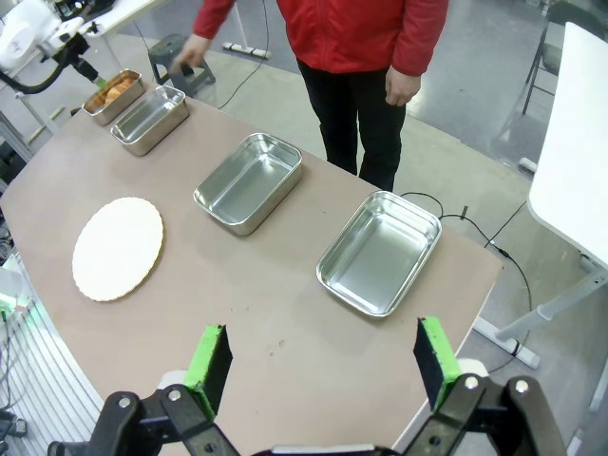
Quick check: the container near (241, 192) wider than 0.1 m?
yes

